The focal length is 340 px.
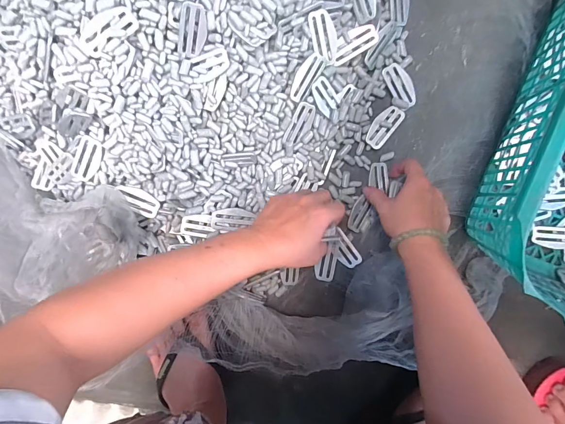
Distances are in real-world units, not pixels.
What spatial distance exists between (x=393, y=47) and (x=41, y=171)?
18.93 inches

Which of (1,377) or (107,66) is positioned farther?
(107,66)

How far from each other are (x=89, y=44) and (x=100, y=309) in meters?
0.271

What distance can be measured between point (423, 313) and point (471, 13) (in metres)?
0.367

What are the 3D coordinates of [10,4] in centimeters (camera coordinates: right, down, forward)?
(-29.3, -22.4, 36.8)

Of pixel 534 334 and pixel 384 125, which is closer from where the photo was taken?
pixel 384 125

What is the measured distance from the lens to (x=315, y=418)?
510mm

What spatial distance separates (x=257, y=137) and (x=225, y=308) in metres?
0.227

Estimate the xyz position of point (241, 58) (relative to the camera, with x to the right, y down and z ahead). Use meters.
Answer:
(-0.046, -0.174, 0.385)

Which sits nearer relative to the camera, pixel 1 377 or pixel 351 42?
pixel 1 377

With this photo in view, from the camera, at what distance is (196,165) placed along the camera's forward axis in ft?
1.384

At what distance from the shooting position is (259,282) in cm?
46.8

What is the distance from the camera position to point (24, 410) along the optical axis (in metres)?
0.172

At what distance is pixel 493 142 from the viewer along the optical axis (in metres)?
0.436

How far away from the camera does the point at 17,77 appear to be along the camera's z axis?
405mm

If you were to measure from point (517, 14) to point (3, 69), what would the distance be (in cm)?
62.8

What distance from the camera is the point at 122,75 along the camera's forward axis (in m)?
0.367

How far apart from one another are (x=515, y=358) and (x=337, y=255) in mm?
309

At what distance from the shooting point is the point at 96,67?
14.31 inches

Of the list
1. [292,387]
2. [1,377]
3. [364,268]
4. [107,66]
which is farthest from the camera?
[292,387]

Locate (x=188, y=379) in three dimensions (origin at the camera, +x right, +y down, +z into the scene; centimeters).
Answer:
(-12.3, 22.0, 44.8)

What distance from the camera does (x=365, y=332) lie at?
1.365 feet

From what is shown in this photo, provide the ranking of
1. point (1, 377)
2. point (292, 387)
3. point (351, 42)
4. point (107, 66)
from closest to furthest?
point (1, 377), point (107, 66), point (351, 42), point (292, 387)
